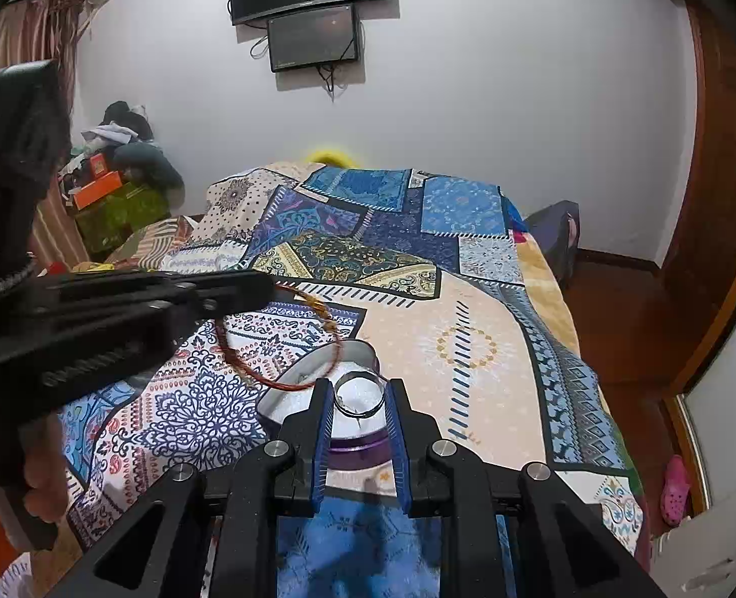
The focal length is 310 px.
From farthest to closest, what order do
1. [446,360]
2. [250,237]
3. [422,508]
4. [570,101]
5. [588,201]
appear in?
[588,201] > [570,101] > [250,237] > [446,360] > [422,508]

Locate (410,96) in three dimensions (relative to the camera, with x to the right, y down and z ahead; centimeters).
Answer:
(19.4, -89.1, 115.6)

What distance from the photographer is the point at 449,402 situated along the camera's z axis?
0.707 ft

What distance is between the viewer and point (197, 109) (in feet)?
4.037

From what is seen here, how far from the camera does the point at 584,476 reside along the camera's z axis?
0.473 feet

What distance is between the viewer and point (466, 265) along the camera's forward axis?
1.851ft

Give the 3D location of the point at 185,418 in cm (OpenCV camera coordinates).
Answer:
(-15.7, 10.1, 22.0)

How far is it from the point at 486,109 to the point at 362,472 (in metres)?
1.456

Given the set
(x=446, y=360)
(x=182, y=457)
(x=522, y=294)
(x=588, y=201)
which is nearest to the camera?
(x=182, y=457)

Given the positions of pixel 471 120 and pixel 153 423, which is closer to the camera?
pixel 153 423

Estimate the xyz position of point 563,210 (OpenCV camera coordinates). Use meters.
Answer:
(0.877, -0.404, 1.160)

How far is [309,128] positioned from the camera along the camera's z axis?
1294 millimetres

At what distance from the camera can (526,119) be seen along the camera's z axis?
111.9 centimetres

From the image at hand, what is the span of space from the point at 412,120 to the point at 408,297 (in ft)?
3.939

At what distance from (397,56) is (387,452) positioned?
143.9 centimetres

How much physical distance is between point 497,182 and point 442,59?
0.643 m

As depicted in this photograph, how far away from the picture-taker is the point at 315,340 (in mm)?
300

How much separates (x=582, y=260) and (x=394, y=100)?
1.359m

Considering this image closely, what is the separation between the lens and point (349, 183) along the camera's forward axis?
2.580 ft

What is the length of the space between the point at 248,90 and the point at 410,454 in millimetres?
1633

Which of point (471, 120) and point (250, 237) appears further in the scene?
point (471, 120)

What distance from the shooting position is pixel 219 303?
0.118 meters
